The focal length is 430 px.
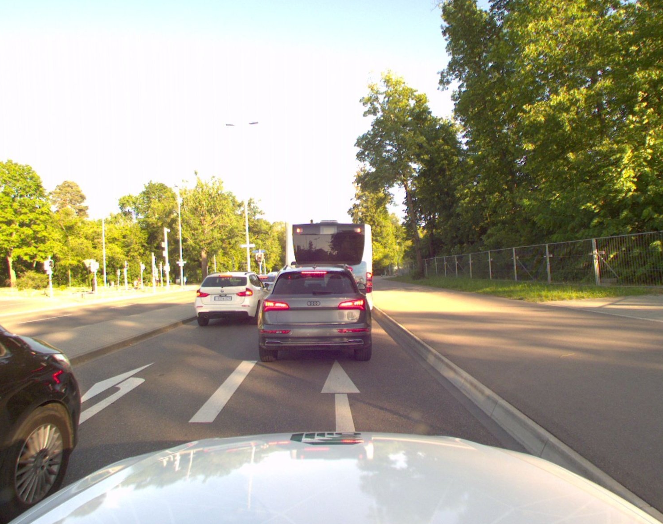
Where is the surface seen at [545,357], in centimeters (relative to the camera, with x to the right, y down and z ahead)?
(304, 134, 622)

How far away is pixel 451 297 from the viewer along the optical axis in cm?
1745

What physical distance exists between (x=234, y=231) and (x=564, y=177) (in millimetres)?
54429

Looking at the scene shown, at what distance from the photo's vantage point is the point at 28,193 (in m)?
66.7

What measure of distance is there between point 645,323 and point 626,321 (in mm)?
474

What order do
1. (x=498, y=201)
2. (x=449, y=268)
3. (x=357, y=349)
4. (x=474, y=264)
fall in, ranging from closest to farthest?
1. (x=357, y=349)
2. (x=498, y=201)
3. (x=474, y=264)
4. (x=449, y=268)

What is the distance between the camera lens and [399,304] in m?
15.8

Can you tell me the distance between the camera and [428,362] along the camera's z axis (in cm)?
708

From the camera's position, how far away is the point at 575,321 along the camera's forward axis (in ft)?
30.9

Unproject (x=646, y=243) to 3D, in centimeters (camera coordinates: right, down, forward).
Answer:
(1201, -71, 1683)

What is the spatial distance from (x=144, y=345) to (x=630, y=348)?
28.8 feet

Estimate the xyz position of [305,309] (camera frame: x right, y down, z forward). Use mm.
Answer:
(-400, 735, 6679)

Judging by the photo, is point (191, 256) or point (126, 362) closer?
point (126, 362)

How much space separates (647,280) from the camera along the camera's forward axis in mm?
16714

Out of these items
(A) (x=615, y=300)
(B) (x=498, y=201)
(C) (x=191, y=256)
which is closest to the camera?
(A) (x=615, y=300)

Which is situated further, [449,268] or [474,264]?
[449,268]

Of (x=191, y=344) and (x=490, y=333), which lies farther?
(x=191, y=344)

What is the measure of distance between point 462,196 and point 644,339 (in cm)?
3013

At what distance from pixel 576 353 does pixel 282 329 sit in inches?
169

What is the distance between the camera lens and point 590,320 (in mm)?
9420

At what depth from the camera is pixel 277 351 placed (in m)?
7.62

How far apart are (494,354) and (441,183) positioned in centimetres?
3413

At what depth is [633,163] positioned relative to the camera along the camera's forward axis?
54.4ft
